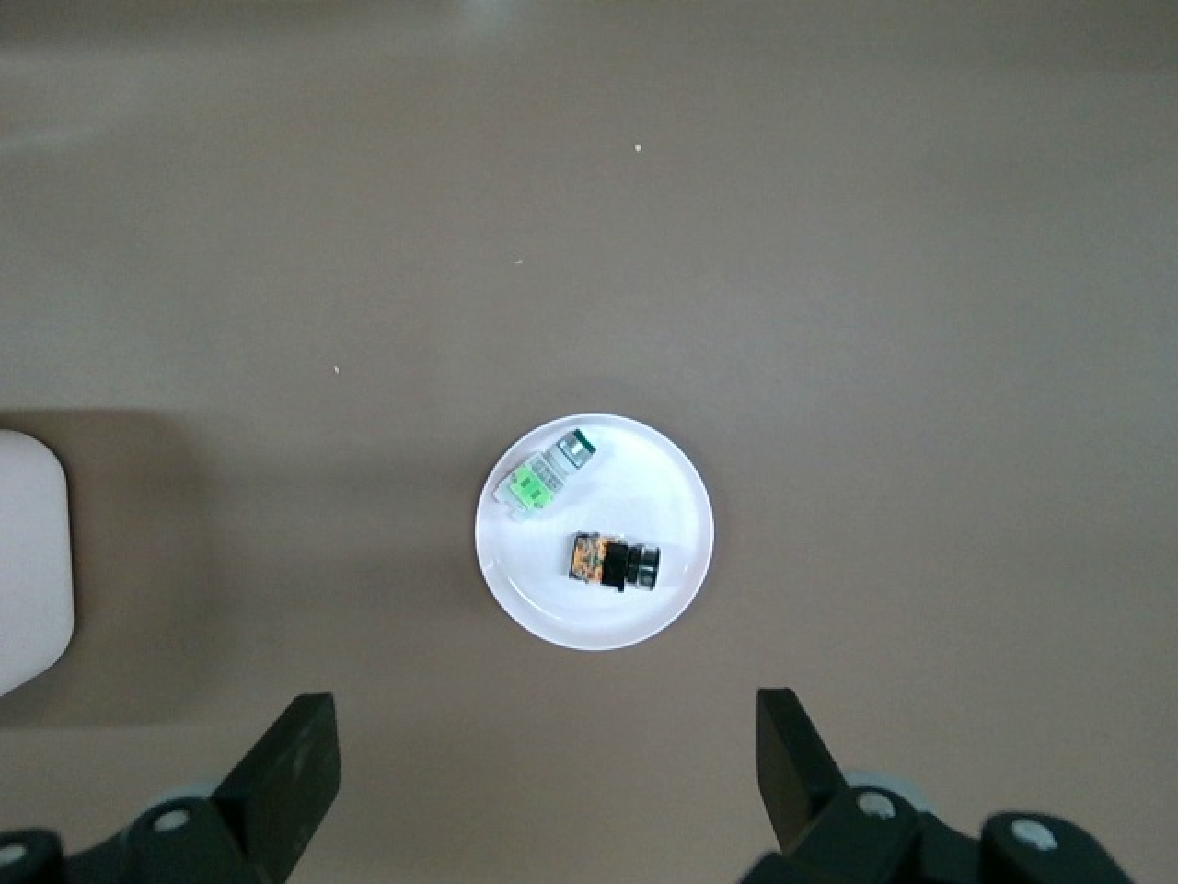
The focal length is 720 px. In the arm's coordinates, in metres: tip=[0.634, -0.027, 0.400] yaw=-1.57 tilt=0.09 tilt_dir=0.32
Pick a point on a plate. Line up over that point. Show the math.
Plate: pixel (554, 597)
Spot straight below the gripper: (589, 503)
Error right in the image ~ -0.028 m
Error up in the image ~ -0.075 m
Image right, in the arm's axes = (cos(yaw), sin(yaw)) = (cos(-1.57), sin(-1.57)) = (0.001, -1.000)
Image up, in the arm's axes = (-sin(yaw), cos(yaw)) = (1.000, 0.001)
Move = error right * image right + error up * image up = -0.028 * (0.001, -1.000) + (-0.075) * (1.000, 0.001) = (-0.075, 0.028) m
Target = tip + move = (0.634, -0.027) + (-0.075, 0.028) = (0.559, 0.001) m
Distance to move = sqrt((-0.075)**2 + 0.028**2) = 0.080 m
Lined up before the move (within 0.02 m)? 0.080 >= 0.02, so no
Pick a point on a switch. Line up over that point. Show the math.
Switch: pixel (612, 562)
Spot straight below the gripper: (589, 503)
Error right in the image ~ 0.017 m
Error up in the image ~ -0.042 m
Image right, in the arm's axes = (cos(yaw), sin(yaw)) = (cos(-1.57), sin(-1.57)) = (0.001, -1.000)
Image up, in the arm's axes = (-sin(yaw), cos(yaw)) = (1.000, 0.001)
Move = error right * image right + error up * image up = 0.017 * (0.001, -1.000) + (-0.042) * (1.000, 0.001) = (-0.042, -0.017) m
Target = tip + move = (0.634, -0.027) + (-0.042, -0.017) = (0.592, -0.044) m
Distance to move = sqrt((-0.042)**2 + (-0.017)**2) = 0.045 m
Lined up before the move (within 0.02 m)? 0.045 >= 0.02, so no
